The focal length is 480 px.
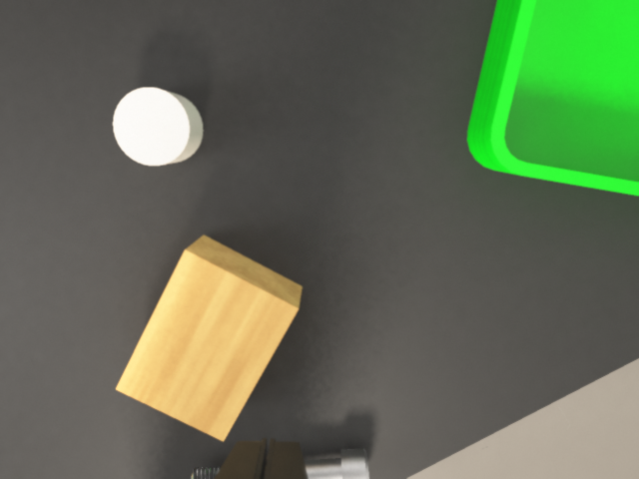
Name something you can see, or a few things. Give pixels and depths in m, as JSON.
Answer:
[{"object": "block", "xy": [211, 337], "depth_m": 0.124}, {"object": "cap", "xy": [157, 127], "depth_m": 0.118}]

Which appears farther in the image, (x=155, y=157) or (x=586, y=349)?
(x=586, y=349)

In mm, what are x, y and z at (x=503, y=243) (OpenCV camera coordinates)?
(53, 1, 137)

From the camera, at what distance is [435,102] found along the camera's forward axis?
0.425ft

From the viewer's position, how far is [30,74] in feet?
0.424

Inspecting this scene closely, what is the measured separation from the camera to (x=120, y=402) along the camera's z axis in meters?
0.149

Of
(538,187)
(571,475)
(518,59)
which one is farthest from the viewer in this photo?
(571,475)

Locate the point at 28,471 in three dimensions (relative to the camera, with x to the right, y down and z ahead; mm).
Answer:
(-94, 75, 155)

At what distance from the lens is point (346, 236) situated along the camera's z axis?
0.137m

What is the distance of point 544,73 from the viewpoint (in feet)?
0.409

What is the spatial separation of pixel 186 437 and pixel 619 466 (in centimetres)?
13.8

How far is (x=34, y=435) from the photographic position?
0.499ft

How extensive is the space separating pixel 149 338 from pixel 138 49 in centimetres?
7.6

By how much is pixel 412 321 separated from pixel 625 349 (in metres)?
0.064

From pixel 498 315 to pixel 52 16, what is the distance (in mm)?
148

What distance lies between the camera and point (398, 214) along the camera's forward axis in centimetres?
13.6

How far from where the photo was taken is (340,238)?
13.8 centimetres

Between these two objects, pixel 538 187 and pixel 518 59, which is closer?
pixel 518 59
